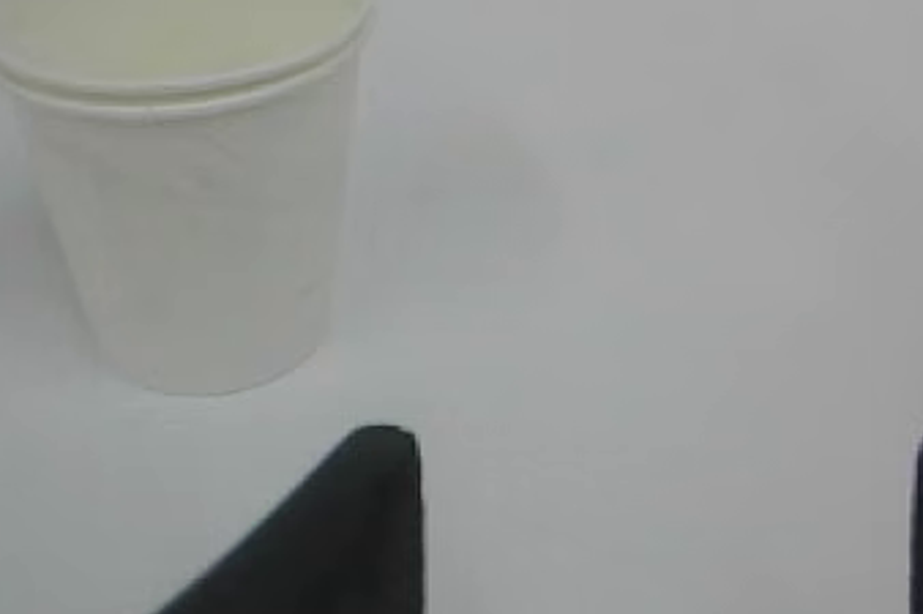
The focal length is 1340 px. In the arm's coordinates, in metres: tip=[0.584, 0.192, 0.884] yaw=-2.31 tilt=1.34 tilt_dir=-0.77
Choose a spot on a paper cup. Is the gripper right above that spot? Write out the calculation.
Paper cup: pixel (173, 53)
Going straight down, the gripper lands: below the picture
Offset right in the picture ≈ -0.099 m
Offset up in the picture ≈ 0.175 m
Picture right, in the arm's axes = (cos(yaw), sin(yaw)) = (cos(-2.31), sin(-2.31)) = (-0.674, -0.739)
Picture up, in the arm's axes = (-sin(yaw), cos(yaw)) = (0.739, -0.674)
Move = offset right × picture right + offset up × picture up = -0.099 × (-0.674, -0.739) + 0.175 × (0.739, -0.674) = (0.196, -0.045) m
Goal = tip + move = (0.584, 0.192) + (0.196, -0.045) = (0.780, 0.147) m
Distance to move = √(0.196² + (-0.045)²) = 0.201 m
Lined up (within 0.02 m)? 0.201 ≥ 0.02, so no
